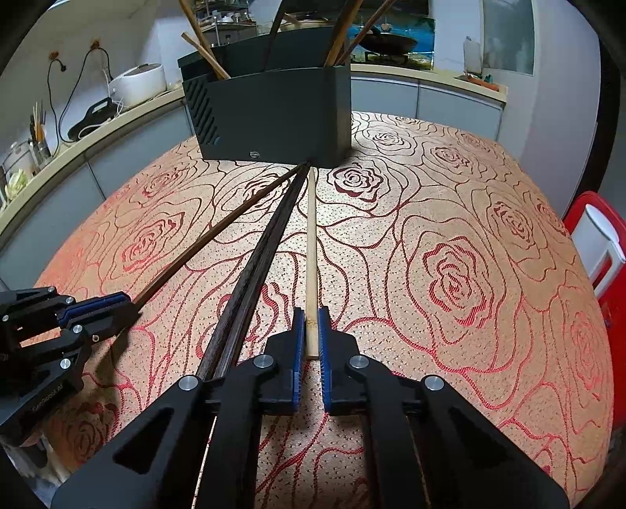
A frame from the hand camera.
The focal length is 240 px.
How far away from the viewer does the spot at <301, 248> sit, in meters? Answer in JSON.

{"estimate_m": 0.170}

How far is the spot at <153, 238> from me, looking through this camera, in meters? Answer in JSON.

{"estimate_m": 0.192}

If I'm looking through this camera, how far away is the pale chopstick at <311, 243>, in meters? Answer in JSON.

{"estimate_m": 0.173}

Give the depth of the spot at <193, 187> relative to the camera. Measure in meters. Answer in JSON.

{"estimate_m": 0.253}

